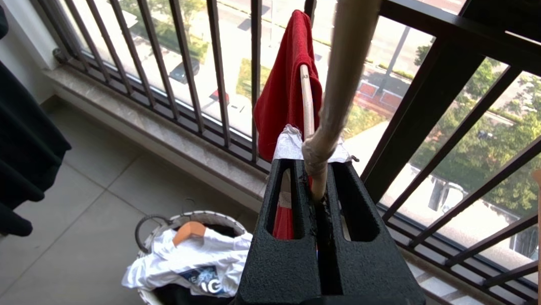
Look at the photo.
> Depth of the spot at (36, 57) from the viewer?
From the lens, the spot at (36, 57) is about 1.6 metres away.
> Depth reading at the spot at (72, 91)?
From where the picture was taken, the spot at (72, 91) is about 1.6 metres away.
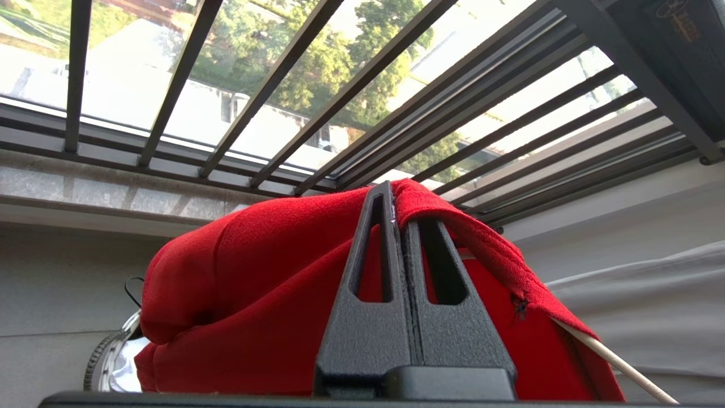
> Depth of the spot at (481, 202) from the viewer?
From the lens, the spot at (481, 202) is about 1.3 metres away.
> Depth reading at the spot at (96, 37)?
From where the picture was taken, the spot at (96, 37) is about 0.6 metres away.
